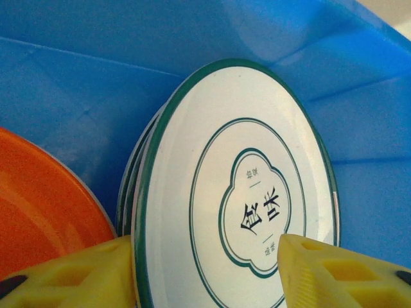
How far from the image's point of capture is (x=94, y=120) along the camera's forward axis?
0.441 feet

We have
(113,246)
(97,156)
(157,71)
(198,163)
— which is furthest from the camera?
(157,71)

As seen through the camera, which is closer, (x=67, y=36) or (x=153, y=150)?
(x=153, y=150)

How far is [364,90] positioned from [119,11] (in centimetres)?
18.5

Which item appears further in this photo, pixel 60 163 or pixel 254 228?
pixel 254 228

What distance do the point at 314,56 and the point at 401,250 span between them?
150 mm

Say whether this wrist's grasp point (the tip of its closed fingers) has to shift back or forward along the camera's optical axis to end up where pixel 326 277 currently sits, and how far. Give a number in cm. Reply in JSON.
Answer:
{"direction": "back", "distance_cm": 3.2}

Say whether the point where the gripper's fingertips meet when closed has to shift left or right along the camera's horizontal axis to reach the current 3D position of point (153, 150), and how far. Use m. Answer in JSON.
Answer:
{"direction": "left", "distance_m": 0.021}

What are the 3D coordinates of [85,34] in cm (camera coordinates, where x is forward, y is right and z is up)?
(11.7, -5.6, 5.6)

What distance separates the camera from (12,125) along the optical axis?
11.5cm

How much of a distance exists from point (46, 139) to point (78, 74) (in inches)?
1.50

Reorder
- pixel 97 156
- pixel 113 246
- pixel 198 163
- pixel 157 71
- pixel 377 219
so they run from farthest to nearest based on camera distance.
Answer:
1. pixel 377 219
2. pixel 157 71
3. pixel 97 156
4. pixel 198 163
5. pixel 113 246

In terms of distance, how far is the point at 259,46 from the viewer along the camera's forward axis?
0.134 meters

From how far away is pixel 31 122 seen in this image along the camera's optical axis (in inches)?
4.67

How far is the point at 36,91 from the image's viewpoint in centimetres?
12.1

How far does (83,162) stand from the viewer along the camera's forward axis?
0.427 ft

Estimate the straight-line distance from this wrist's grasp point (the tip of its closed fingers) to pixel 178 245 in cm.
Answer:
1.5

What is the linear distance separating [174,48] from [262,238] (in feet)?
0.383

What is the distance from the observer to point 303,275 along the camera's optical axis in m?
0.071

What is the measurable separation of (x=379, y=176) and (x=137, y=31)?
0.194m

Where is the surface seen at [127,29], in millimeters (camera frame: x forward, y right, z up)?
(115, -36, 57)

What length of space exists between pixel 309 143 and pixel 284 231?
0.226 ft

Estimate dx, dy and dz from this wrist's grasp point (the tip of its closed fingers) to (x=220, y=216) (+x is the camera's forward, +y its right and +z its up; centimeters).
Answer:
(3.0, 0.5, 0.4)

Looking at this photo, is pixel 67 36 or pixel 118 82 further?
pixel 118 82

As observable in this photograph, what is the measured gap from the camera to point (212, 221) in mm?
120

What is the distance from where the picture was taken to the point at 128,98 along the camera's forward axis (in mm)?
146

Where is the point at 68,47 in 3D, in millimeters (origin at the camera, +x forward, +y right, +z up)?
(126, -69, 54)
